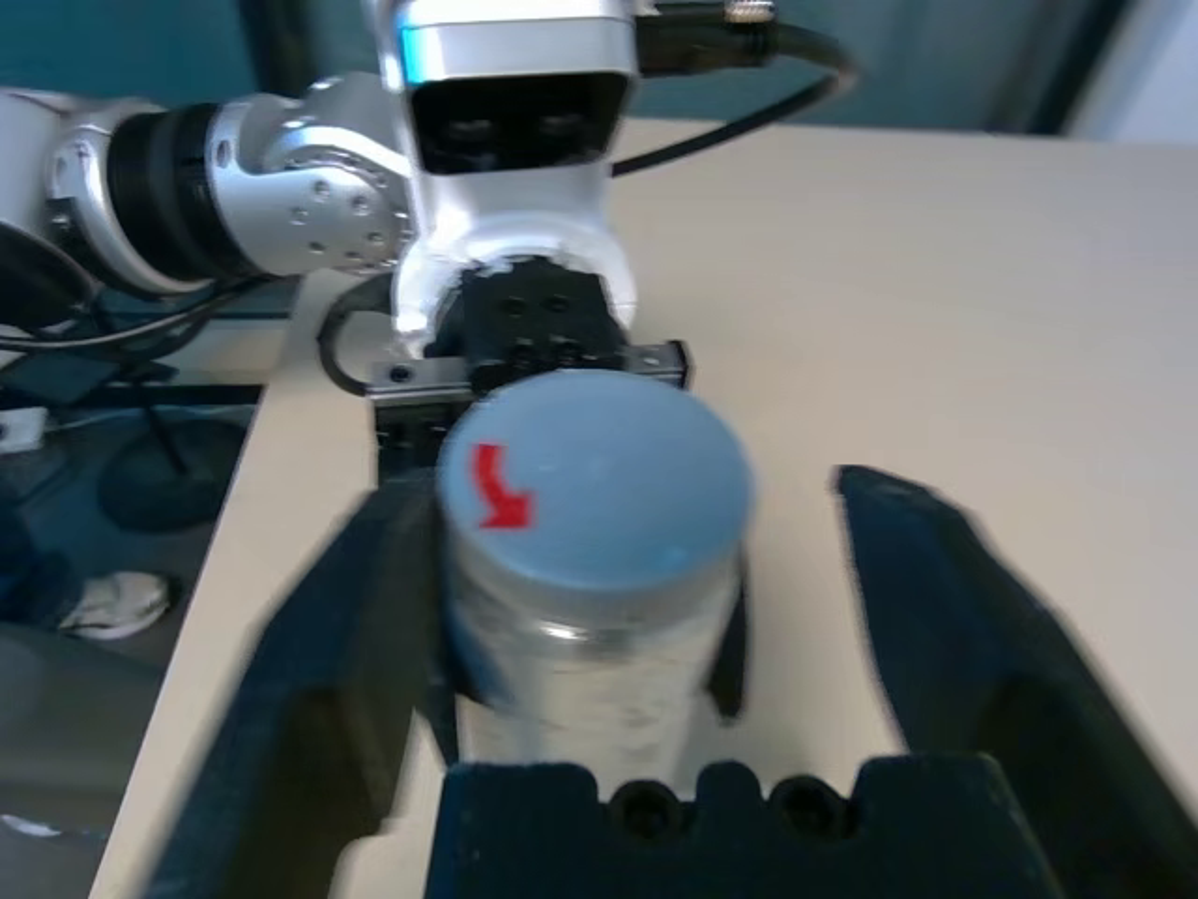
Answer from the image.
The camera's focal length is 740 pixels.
Input: How wide should I open the fingers to get around the round grey cap?
Output: 0.047 m
Input: depth from camera for the round grey cap
Output: 0.112 m
